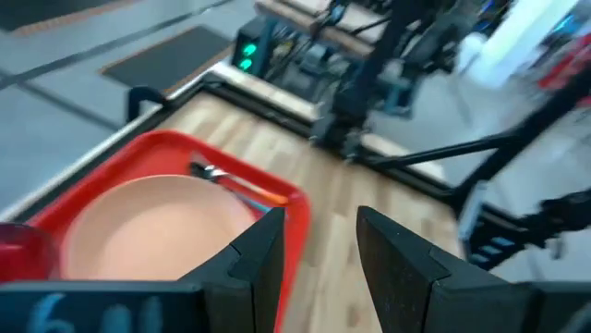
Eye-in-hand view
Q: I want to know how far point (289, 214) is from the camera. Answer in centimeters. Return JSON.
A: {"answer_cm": 58.4}
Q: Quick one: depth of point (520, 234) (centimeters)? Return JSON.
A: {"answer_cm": 80.3}
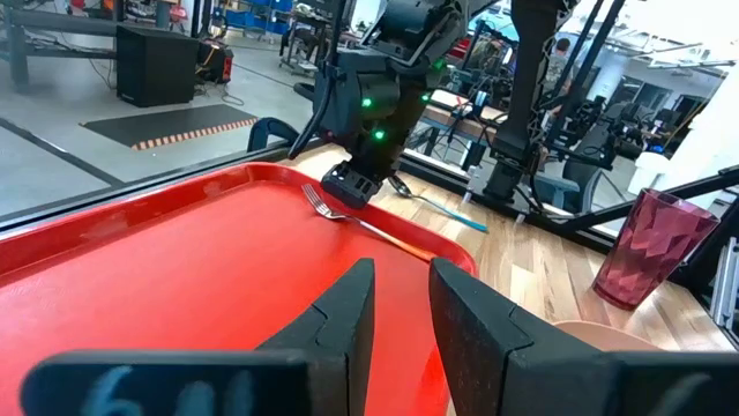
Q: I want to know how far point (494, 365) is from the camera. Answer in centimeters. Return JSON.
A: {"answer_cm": 6.3}
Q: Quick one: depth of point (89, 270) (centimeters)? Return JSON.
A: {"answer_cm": 31.1}
